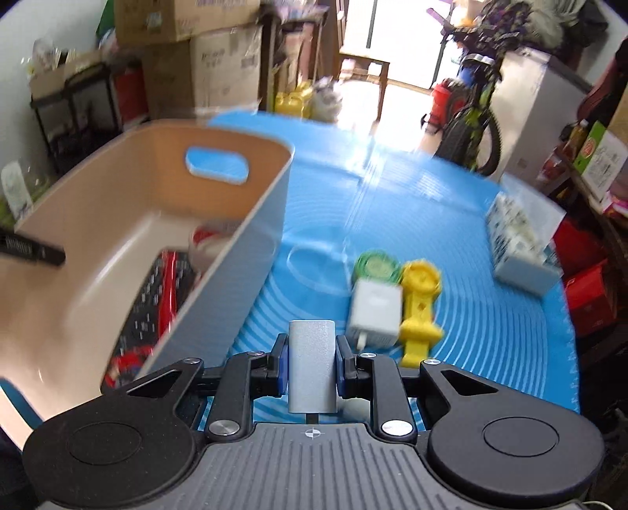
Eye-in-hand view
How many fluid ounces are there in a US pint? There are 16 US fluid ounces in a US pint.
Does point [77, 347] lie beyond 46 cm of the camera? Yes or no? no
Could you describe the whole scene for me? A black gripper reaches over a table with a shiny blue covering, where a large pale bin stands on the left and a few small items lie near the middle. A pack of tissues sits towards the right edge of the table. The cluttered room behind has cardboard boxes, a wooden stool and a bicycle.
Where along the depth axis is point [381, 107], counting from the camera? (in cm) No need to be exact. ~162 cm
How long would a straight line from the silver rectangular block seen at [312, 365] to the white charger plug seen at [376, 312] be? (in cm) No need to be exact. ~14 cm
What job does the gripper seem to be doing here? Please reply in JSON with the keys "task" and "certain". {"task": "possibly picking up small items from the table and putting them in the bin", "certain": false}
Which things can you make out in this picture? I can see a black gripper, a pale bin with items inside, a white charger plug, a yellow plastic object, a green ring-like object, a tissue pack, cardboard boxes, a stool and a bicycle.
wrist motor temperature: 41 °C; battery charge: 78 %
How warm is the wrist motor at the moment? The wrist motor is at 41 °C.
